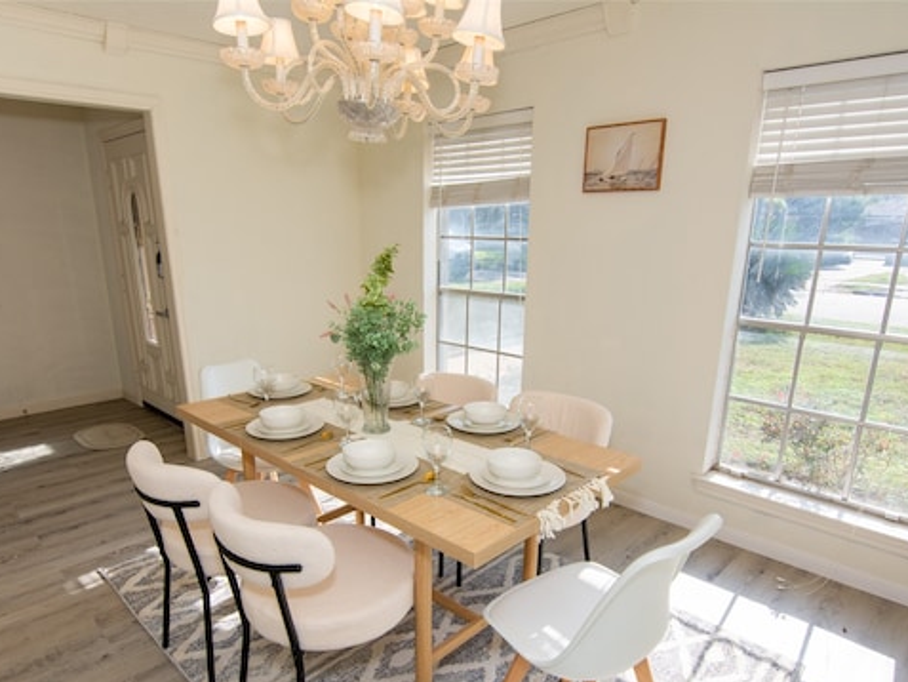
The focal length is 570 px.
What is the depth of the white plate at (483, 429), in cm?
218.8
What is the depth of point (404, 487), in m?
1.733
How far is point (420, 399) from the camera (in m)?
2.213
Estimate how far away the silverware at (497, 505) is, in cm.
164.6
